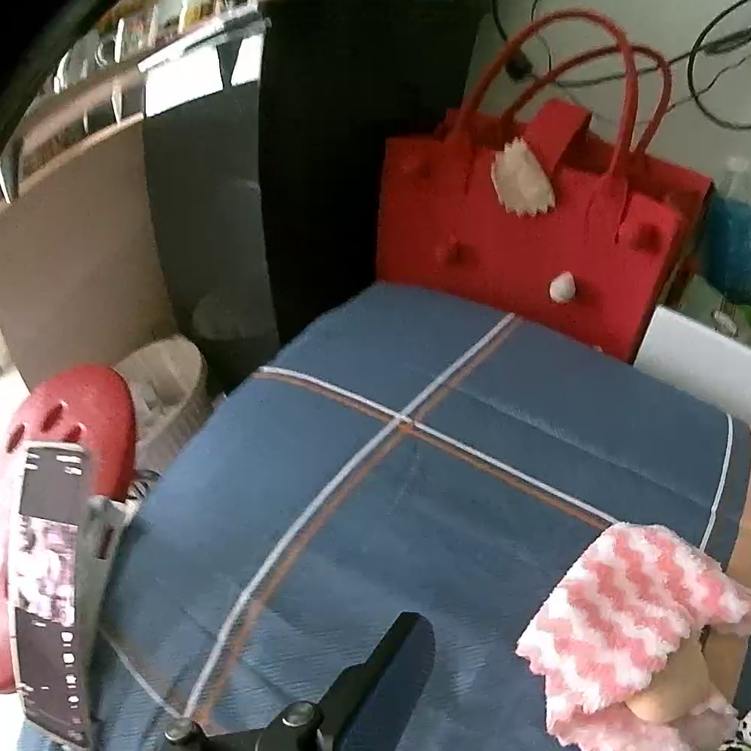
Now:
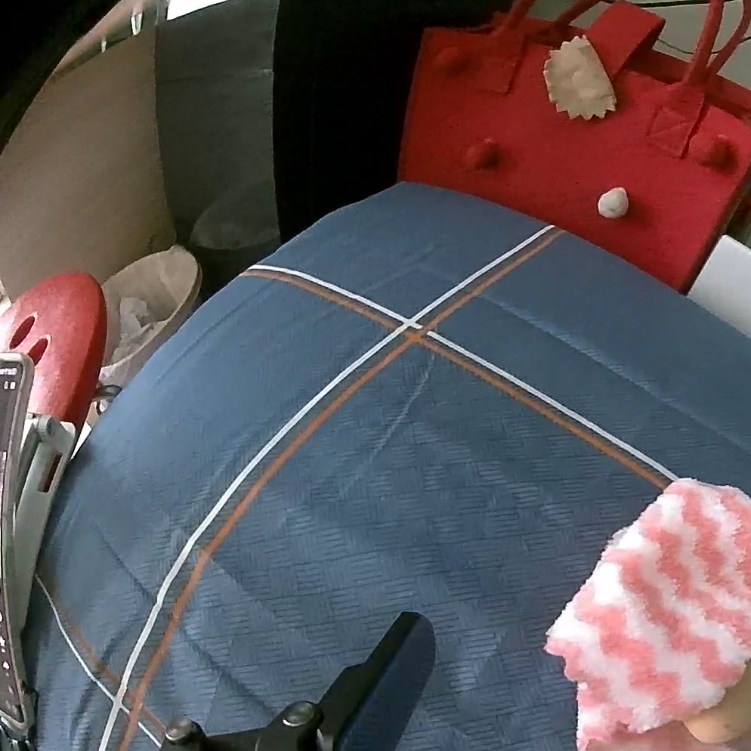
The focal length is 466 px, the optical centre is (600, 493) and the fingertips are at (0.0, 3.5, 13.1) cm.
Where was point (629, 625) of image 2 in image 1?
[574, 631]
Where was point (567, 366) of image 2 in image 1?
[531, 443]
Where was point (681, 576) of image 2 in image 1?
[616, 595]
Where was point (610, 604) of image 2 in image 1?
[560, 618]
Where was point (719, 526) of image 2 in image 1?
[644, 556]
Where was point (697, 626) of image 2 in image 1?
[628, 630]
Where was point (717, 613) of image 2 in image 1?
[644, 619]
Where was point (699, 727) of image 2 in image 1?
[638, 707]
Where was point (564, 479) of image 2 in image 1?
[533, 533]
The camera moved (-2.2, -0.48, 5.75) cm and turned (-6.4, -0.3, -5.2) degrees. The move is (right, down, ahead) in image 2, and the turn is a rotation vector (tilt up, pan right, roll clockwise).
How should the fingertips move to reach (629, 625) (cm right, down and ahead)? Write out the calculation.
Same point in image 1: (574, 631)
Lens distortion: small
Without the rotation = (574, 631) rotated by (6.4, 0.3, 5.2) degrees = (567, 573)
Disparity in x = 567 - 629 = -62 px
Pixels from centre = 567 - 600 = -33 px
Depth = (focal length * move right - pixels from centre * move ahead) / disparity = (466 * (-2.2) - (-33) * 5.75) / (-62) = (-1025.2 - (-189.75)) / (-62) = -835.45 / (-62) = 13.5 cm
Right of the camera = (x - centre x) * depth / focal length = (629 - 600) * 13.5 / 466 = 0.8 cm
Down from the camera = (y - centre y) * depth / focal length = (625 - 493) * 13.5 / 466 = 3.8 cm
Offset = (right, down, depth) - fingertips = (0.8, 3.8, 13.5) - (0.0, 3.5, 13.1) = (0.8, 0.3, 0.4) cm
Between the fingers? yes
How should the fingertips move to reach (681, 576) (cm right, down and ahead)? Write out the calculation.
Same point in image 1: (616, 595)
Lens distortion: small
Without the rotation = (616, 595) rotated by (6.4, 0.3, 5.2) degrees = (611, 543)
Disparity in x = 611 - 681 = -70 px
Pixels from centre = 611 - 600 = 11 px
Depth = (focal length * move right - pixels from centre * move ahead) / disparity = (466 * (-2.2) - 11 * 5.75) / (-70) = (-1025.2 - 63.25) / (-70) = -1088.45 / (-70) = 15.5 cm
Right of the camera = (x - centre x) * depth / focal length = (681 - 600) * 15.5 / 466 = 2.7 cm
Down from the camera = (y - centre y) * depth / focal length = (576 - 493) * 15.5 / 466 = 2.8 cm
Offset = (right, down, depth) - fingertips = (2.7, 2.8, 15.5) - (0.0, 3.5, 13.1) = (2.7, -0.7, 2.4) cm
Between the fingers? no
